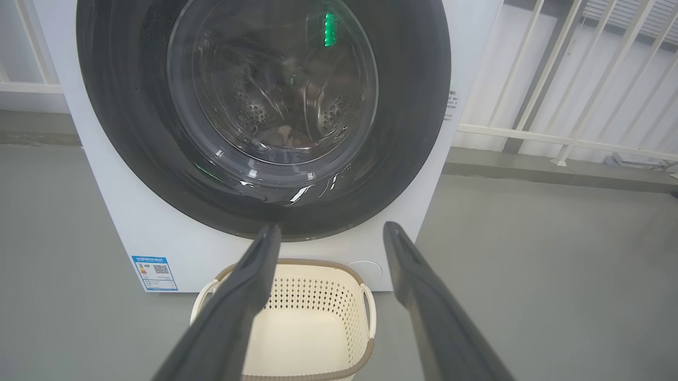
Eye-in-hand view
Q: depth from camera for the point at (308, 156)
Reply in plain English.
A: 44.0cm from the camera.
Q: I'd like to know the distance between the point at (604, 153) and the point at (548, 172). Reply in plain English.
A: The distance is about 49.8cm.
Q: Depth check: which is nearer the camera, the point at (480, 204) or the point at (548, 172)? Reply in plain English.
A: The point at (480, 204) is nearer the lens.
Q: I want the one farther from the camera, the point at (604, 153) or the point at (536, 189). Reply in plain English.
A: The point at (604, 153) is the more distant one.
Q: Which would the camera see as farther away: the point at (580, 311) or the point at (240, 96)? Reply in plain English.
A: The point at (580, 311) is the farther one.
Q: What is the true 3D distance from the point at (480, 204) to the point at (308, 156)? Reply in plain English.
A: That's roughly 88.4cm.
